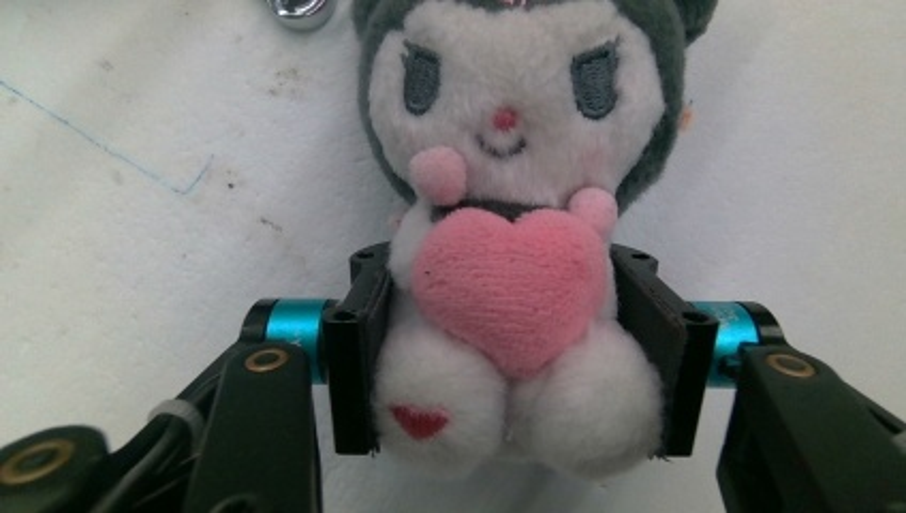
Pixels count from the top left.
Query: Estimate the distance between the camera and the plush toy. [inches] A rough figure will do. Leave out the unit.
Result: 3
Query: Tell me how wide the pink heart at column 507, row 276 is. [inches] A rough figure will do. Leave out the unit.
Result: 1
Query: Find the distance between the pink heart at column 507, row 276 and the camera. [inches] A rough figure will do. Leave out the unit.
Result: 2
